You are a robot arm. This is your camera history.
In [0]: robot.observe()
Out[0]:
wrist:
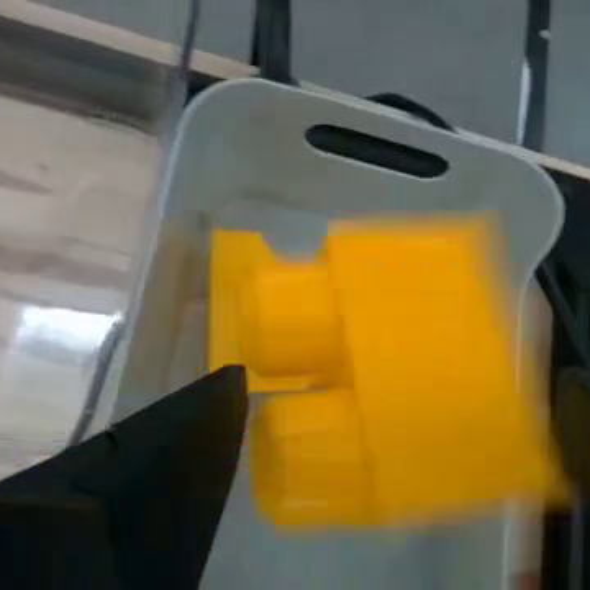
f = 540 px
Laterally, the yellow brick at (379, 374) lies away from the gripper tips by 5 mm left.
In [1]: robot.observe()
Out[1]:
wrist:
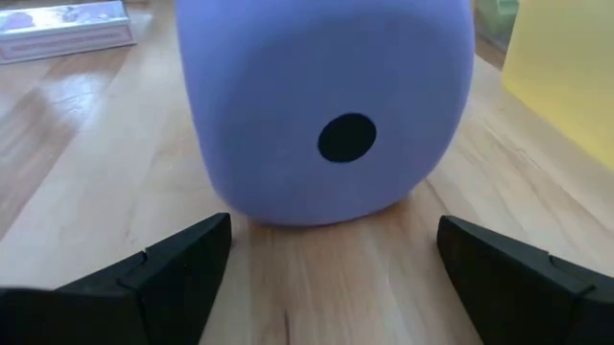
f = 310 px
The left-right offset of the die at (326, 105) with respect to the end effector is 6 mm left.
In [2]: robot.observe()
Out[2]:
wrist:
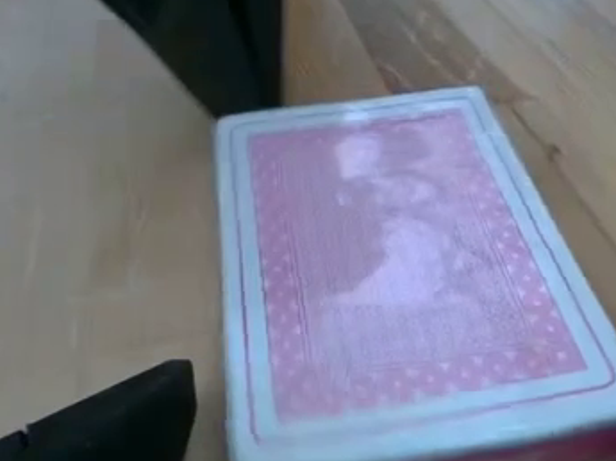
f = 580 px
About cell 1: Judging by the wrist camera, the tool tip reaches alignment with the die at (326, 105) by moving up.
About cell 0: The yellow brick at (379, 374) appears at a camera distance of 123 mm.
